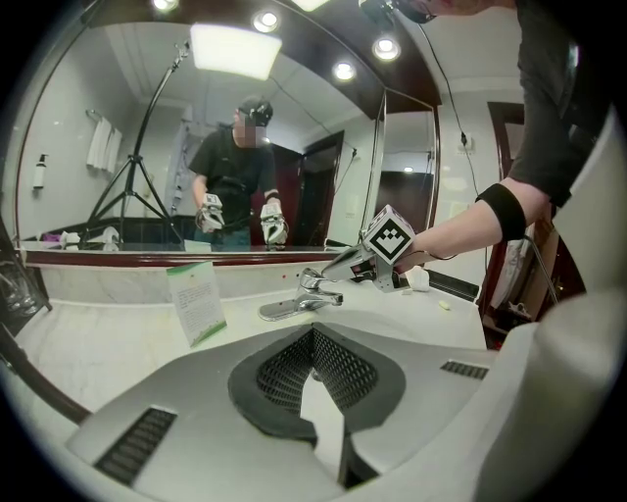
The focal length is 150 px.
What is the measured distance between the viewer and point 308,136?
1625 mm

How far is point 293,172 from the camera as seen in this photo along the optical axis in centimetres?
175.9

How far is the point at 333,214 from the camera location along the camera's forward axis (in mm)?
1325

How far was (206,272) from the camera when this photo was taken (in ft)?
0.829

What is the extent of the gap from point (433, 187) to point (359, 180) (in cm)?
55.7

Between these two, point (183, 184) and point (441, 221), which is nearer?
point (441, 221)

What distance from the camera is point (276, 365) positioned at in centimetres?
6.6

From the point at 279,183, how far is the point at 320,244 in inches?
35.87

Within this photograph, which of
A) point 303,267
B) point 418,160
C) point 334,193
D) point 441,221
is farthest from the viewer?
point 334,193

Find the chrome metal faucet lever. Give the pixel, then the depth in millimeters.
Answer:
(316, 287), 389 millimeters

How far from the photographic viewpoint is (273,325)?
31.7cm

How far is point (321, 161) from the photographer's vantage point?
4.748ft

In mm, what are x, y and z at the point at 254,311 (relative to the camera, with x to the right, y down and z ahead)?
(-144, 162, 350)

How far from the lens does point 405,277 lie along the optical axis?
28.8 centimetres

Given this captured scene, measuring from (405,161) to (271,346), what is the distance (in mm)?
1238

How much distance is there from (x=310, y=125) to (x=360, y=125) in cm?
66.5

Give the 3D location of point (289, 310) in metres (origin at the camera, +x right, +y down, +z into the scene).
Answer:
(-0.056, 0.168, 0.381)

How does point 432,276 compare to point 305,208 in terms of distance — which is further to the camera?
point 305,208
